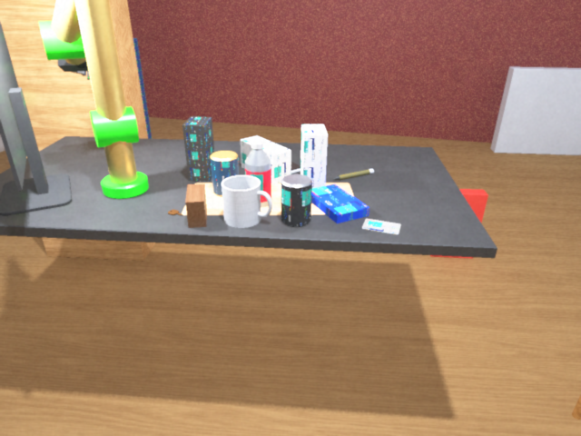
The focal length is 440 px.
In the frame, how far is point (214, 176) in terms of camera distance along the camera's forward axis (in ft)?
3.849

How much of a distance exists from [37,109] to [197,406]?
144.4cm

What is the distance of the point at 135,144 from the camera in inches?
62.18

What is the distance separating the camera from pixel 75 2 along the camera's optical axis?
0.974 metres

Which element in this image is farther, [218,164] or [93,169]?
[93,169]

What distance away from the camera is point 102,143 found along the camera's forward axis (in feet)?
3.660

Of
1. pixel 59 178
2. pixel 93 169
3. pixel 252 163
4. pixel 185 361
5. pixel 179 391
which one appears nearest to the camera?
pixel 252 163

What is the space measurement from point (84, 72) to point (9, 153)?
0.530 m

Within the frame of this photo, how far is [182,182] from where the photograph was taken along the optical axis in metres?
1.285

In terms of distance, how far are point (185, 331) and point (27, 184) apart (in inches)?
34.10

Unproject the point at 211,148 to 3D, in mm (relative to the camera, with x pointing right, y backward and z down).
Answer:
(-235, -1292, -205)

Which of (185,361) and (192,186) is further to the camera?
(185,361)

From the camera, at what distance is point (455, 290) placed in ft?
6.811

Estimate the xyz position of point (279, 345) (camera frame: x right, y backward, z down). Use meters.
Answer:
(-0.045, -1.749, 0.510)

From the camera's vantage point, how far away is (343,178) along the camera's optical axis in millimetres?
1303

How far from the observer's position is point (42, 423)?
1431mm

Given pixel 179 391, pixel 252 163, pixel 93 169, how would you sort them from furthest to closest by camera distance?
1. pixel 179 391
2. pixel 93 169
3. pixel 252 163

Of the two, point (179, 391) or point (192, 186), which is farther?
point (179, 391)

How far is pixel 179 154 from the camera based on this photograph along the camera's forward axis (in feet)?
4.889

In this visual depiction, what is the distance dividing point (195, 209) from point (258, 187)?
0.508 ft

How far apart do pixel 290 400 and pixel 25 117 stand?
3.878 feet

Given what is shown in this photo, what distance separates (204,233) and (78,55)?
0.593 metres

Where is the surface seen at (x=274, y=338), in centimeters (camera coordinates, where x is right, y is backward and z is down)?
(-6.5, -178.4, 49.1)
